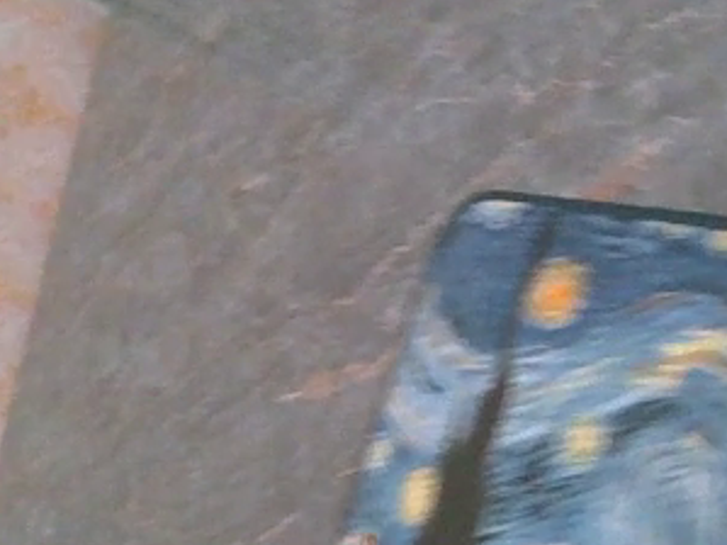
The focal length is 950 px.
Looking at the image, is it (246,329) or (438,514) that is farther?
(246,329)

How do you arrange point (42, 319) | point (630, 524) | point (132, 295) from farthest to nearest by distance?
point (42, 319) > point (132, 295) > point (630, 524)

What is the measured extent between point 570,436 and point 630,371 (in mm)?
15

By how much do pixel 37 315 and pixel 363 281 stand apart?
15.13 inches

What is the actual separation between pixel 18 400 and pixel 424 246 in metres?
0.417

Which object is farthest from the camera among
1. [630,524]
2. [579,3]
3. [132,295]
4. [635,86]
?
[132,295]

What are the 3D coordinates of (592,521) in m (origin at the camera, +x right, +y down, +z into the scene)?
(0.035, 0.038, 0.142)

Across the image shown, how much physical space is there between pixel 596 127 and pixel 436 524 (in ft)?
0.488

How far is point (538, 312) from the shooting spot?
0.165 metres

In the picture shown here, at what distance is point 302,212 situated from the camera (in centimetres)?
40.5

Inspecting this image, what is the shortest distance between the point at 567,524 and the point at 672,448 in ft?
0.073

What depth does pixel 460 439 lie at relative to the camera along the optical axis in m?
0.172

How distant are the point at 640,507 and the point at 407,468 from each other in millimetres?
57

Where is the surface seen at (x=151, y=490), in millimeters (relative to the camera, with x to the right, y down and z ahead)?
(-99, 102, 445)

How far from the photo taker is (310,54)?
44.2 cm

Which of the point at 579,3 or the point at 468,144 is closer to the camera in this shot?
the point at 579,3

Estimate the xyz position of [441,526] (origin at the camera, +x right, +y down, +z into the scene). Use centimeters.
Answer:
(1.4, 4.6, 16.9)

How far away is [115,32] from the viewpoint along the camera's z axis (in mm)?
698

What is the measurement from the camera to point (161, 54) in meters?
0.608

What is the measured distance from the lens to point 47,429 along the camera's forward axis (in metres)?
0.584

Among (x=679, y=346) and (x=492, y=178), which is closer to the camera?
(x=679, y=346)

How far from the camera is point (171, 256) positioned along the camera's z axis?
504mm

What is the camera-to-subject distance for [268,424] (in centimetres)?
37.8
